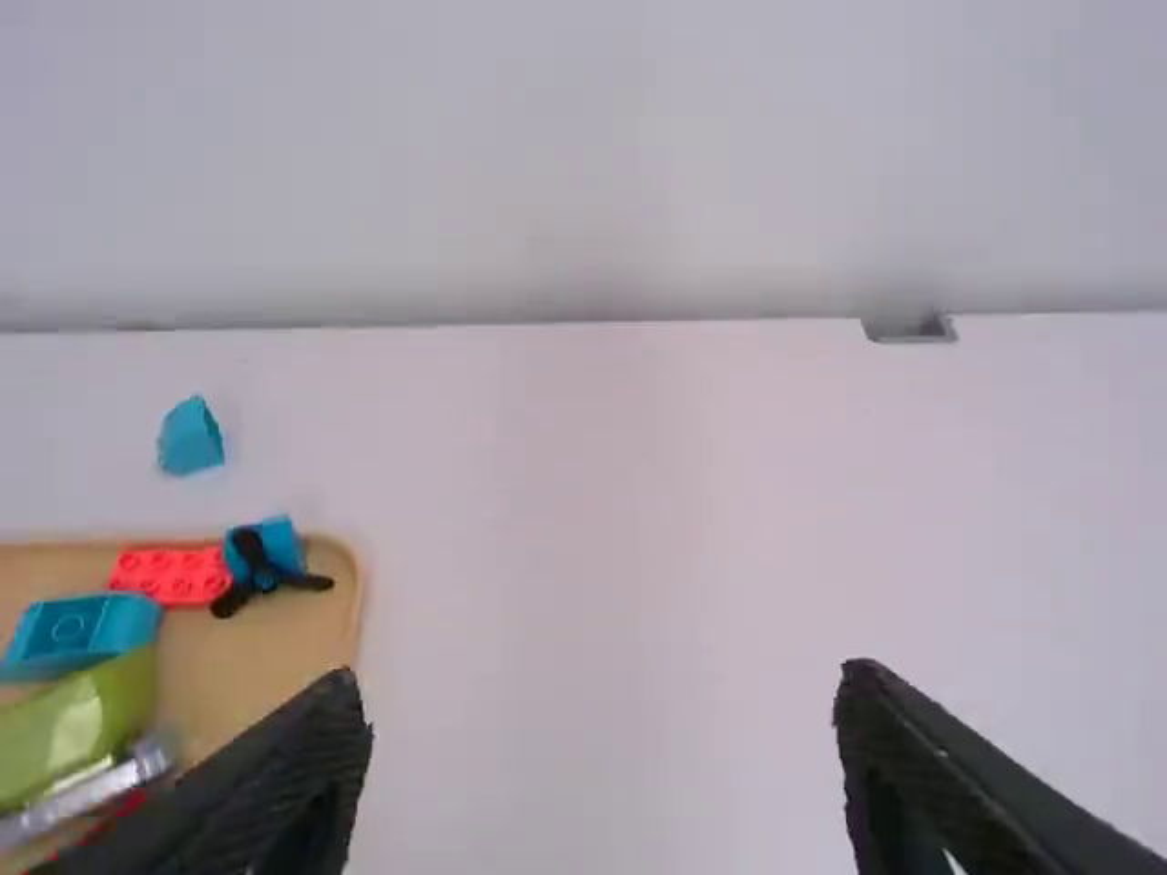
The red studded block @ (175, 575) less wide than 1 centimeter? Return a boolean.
False
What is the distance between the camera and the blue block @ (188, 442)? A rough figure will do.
It's 41 centimeters away.
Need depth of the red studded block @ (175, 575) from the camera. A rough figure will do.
It's roughly 36 centimeters from the lens.
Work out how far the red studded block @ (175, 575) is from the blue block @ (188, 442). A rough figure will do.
I get 9 centimeters.
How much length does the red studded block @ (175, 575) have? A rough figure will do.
Maybe 6 centimeters.
